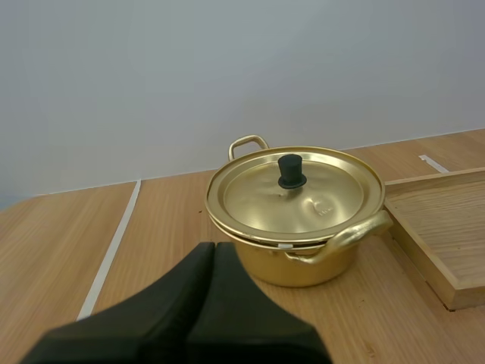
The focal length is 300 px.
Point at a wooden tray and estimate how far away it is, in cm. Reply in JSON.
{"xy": [436, 210], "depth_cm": 32.6}
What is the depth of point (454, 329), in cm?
22.1
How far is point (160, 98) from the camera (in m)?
0.433
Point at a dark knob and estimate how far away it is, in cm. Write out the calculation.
Position in the image: (292, 178)
Opposite edges: (292, 154), (292, 188)
Apparent size = 188 - 154 = 34 px
Actual size ≈ 3.3 cm
Depth = focal length * actual size / apparent size = 300 * 3.3 / 34 = 29.1 cm
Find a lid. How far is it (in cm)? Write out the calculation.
Position in the image: (292, 195)
Opposite edges: (207, 195), (383, 195)
Apparent size = 383 - 207 = 176 px
Actual size ≈ 16.4 cm
Depth = focal length * actual size / apparent size = 300 * 16.4 / 176 = 28.0 cm
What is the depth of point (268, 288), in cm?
27.7
